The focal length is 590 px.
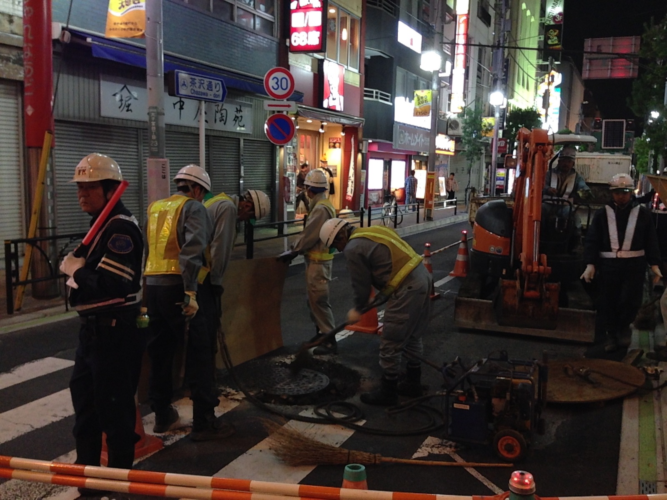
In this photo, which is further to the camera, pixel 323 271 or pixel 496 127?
pixel 496 127

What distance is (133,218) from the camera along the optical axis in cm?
364

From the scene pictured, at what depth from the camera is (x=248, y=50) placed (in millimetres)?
17156

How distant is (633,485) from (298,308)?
5703 millimetres

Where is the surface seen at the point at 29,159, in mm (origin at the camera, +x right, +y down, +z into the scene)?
(-4570, -1358, 8828)

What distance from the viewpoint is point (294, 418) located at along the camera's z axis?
16.3 feet

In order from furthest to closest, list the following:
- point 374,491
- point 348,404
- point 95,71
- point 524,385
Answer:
1. point 95,71
2. point 348,404
3. point 524,385
4. point 374,491

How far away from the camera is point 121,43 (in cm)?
1199

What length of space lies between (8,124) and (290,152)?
9.50 meters

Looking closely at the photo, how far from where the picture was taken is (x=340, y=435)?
4.71 metres

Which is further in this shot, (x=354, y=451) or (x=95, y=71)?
(x=95, y=71)

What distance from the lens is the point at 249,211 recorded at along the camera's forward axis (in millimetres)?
5551

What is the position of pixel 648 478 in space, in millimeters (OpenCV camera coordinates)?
(2166, 1574, 4039)

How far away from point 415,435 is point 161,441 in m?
1.99

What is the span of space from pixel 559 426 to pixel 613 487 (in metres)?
0.99

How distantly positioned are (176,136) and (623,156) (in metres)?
11.4

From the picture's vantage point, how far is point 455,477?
13.4 ft

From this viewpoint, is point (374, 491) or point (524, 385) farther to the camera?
point (524, 385)

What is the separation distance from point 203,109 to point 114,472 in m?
8.53

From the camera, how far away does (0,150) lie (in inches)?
424

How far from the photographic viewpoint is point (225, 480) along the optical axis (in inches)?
107

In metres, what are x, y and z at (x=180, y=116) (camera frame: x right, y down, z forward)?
(-3.82, -3.33, 14.63)

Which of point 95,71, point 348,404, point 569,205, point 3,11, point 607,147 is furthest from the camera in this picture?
point 607,147
